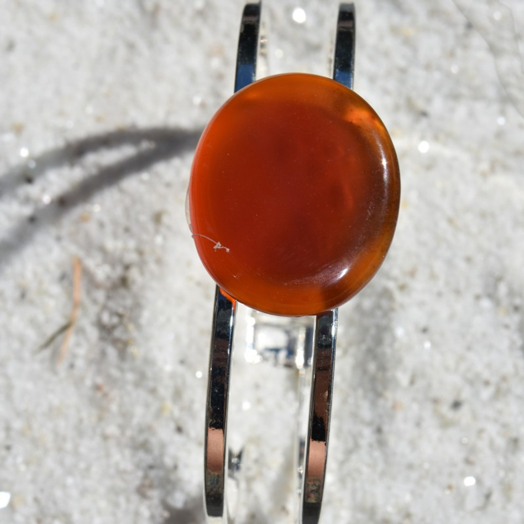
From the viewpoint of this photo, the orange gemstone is 103 mm away.
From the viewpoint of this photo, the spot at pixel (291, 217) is 102 mm away.
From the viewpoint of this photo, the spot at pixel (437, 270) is 148 mm away.
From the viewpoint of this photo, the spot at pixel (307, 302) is 104 mm away.
